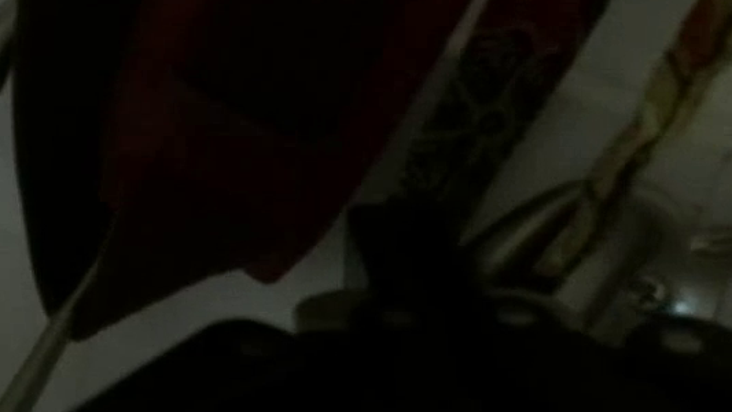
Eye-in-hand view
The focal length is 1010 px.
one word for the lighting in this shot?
Dim
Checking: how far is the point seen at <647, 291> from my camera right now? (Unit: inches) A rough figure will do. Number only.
7
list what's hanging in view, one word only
Fabric
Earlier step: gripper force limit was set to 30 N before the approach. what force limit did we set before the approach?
The gripper force limit was set to 30 N.
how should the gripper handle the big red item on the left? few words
Gently, pinching an edge
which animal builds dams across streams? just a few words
The beaver
